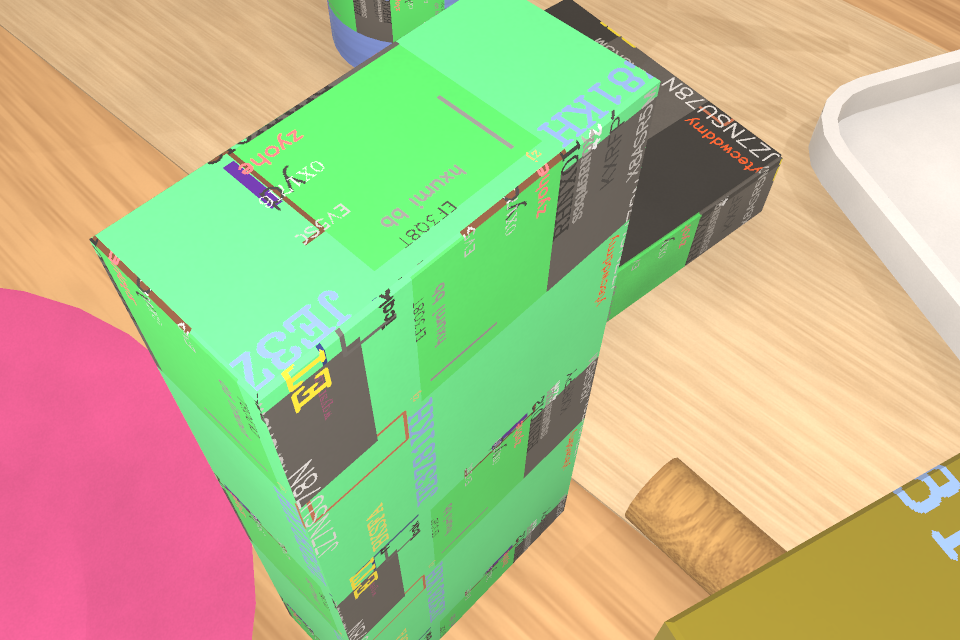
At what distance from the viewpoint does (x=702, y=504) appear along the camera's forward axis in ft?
0.903

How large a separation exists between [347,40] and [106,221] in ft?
0.413

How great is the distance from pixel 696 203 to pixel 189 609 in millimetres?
215

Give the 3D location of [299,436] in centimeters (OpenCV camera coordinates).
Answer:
(-2.6, 1.6, 13.1)

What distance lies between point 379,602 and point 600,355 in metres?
0.151

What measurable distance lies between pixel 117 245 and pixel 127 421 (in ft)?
0.615

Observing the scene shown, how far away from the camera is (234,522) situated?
0.904 ft

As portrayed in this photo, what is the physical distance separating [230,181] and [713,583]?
0.196 m

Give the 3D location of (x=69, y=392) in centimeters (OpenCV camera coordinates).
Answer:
(-13.7, 2.4, 30.8)

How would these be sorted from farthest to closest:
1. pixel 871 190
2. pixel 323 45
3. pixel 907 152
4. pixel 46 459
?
1. pixel 323 45
2. pixel 907 152
3. pixel 871 190
4. pixel 46 459

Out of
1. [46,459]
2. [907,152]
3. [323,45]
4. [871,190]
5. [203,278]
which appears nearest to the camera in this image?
[203,278]

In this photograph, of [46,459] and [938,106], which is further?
[938,106]

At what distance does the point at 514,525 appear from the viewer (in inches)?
10.30

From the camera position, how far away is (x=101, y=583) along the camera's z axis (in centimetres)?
28.1

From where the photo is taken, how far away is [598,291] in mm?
192

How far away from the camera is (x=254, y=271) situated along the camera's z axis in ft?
0.419

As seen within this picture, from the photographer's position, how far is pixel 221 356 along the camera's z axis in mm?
120

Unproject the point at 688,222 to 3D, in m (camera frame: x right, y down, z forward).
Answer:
(0.074, -0.035, 0.330)

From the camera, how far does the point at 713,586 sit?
0.271 m

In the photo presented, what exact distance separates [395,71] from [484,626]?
187 mm

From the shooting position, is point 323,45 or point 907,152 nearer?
point 907,152

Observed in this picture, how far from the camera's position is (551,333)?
0.610ft
